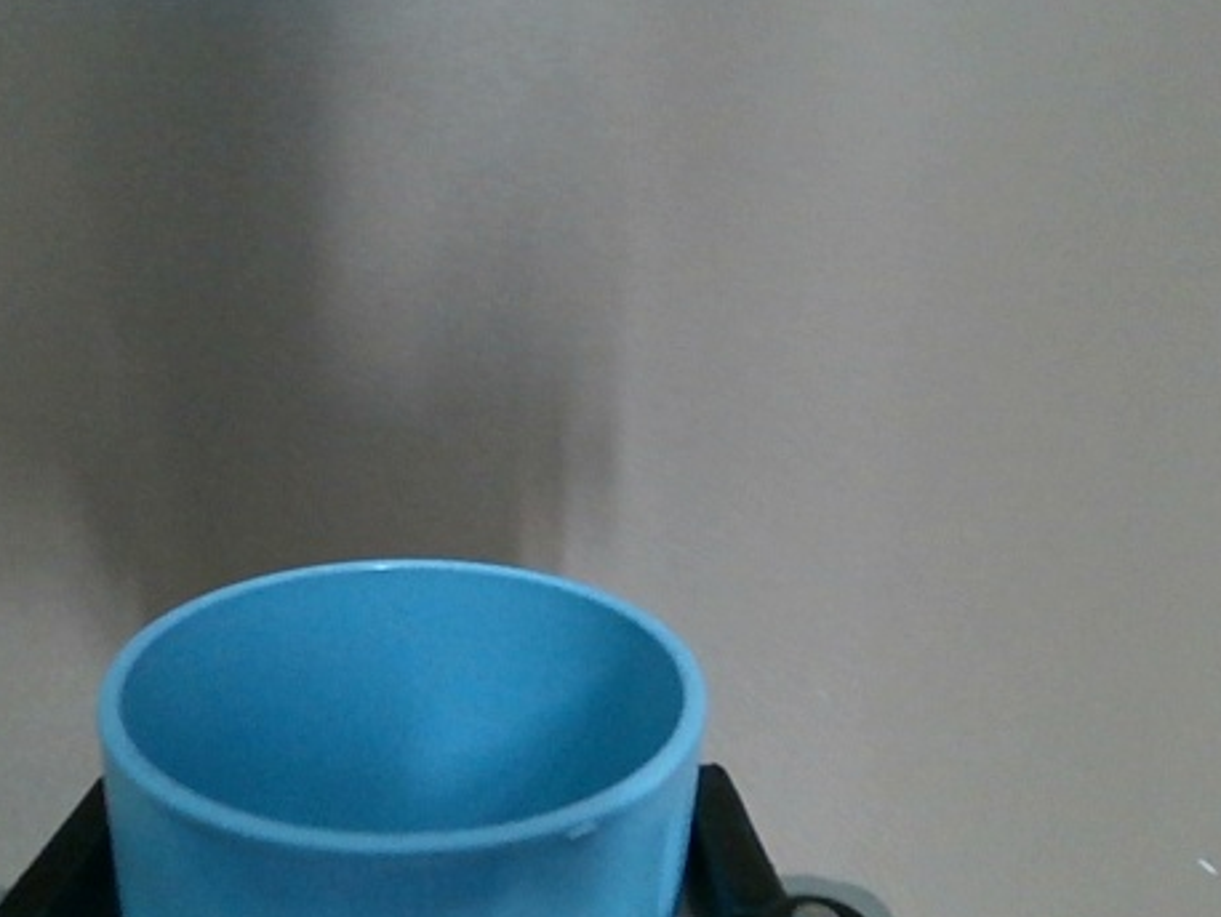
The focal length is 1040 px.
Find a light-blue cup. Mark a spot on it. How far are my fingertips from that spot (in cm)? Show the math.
Where the fingertips would meet: pixel (415, 817), depth ≈ 16.4 cm
Light-blue cup: pixel (403, 782), depth ≈ 16.9 cm
Forward = object depth - fingertip depth = 16.9 - 16.4 = 0.5 cm
Right of the fingertips ≈ -0.2 cm
Down from the fingertips ≈ -0.4 cm
Straight-line distance = √(forward² + right² + down²) = √(0.5² + (-0.2)² + (-0.4)²) = 0.7 cm
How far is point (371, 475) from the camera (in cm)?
20.2
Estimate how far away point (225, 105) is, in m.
0.193
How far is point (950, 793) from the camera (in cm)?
22.6
